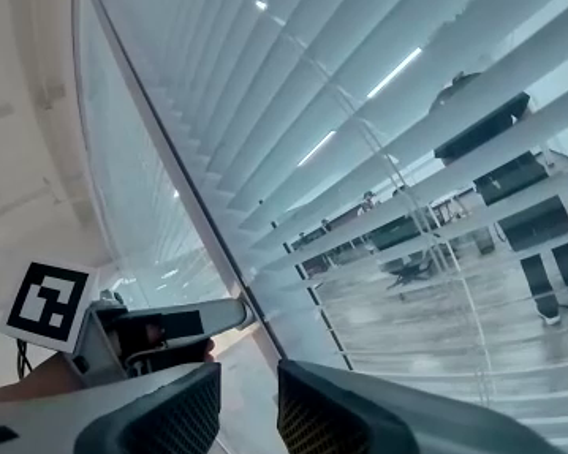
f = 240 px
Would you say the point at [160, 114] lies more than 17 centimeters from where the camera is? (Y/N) Y
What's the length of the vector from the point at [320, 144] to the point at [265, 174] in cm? I get 6.1 centimeters.
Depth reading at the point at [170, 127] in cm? It's 26.1 centimeters away.
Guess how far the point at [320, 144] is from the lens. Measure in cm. Its depth is about 15.6 centimeters.
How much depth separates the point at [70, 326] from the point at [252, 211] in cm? Close to 10.5 centimeters.
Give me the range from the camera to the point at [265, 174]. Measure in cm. Maybe 20.0 centimeters.
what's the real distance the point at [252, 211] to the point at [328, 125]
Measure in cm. Best guess: 10.8 centimeters.
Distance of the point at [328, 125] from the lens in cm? 14.7 centimeters or so.
